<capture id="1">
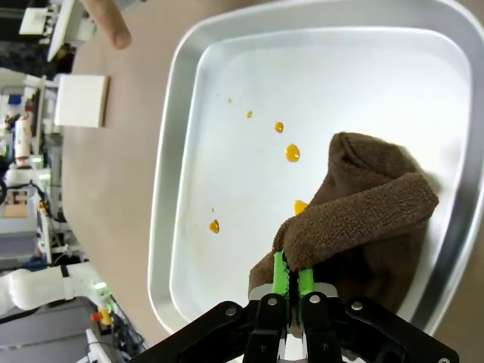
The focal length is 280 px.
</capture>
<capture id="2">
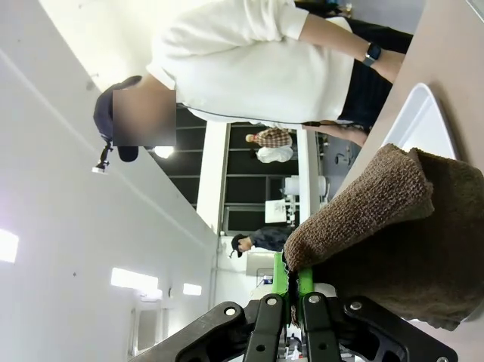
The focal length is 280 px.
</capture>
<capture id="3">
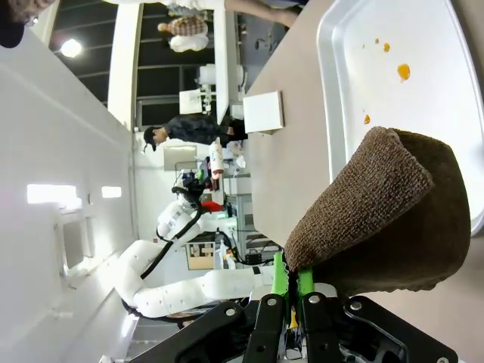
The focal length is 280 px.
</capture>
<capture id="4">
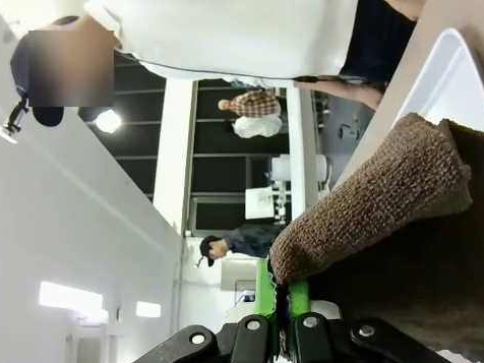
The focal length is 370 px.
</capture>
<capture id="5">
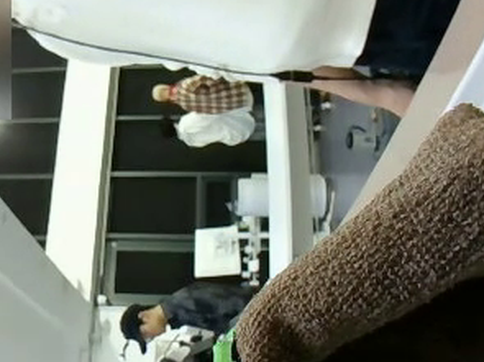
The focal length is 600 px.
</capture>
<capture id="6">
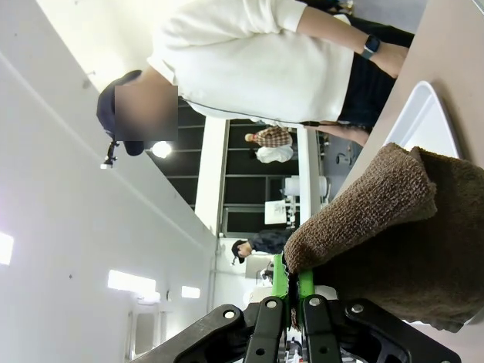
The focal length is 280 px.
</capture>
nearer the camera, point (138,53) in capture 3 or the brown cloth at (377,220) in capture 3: the brown cloth at (377,220) in capture 3
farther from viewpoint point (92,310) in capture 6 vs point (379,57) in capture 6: point (92,310) in capture 6
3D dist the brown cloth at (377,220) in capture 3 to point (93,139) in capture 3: 164.6 inches
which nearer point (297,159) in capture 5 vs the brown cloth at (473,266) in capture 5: the brown cloth at (473,266) in capture 5
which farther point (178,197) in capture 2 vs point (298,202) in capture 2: point (298,202) in capture 2
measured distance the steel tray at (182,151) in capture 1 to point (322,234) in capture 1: 8.6 inches
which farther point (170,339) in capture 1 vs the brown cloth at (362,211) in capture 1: the brown cloth at (362,211) in capture 1
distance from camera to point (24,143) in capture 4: 88.3 inches
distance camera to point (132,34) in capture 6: 146.9 inches
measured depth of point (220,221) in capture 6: 256.8 inches
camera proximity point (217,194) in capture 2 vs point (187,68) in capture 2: point (187,68) in capture 2
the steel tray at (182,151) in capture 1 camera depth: 11.9 inches
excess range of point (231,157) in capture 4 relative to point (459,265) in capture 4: 264.8 inches
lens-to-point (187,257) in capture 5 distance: 260.2 inches
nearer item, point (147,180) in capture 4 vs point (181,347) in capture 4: point (181,347) in capture 4
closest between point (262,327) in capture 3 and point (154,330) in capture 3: point (262,327) in capture 3
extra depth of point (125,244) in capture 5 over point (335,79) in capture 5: 220.9 inches
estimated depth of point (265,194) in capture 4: 211.8 inches
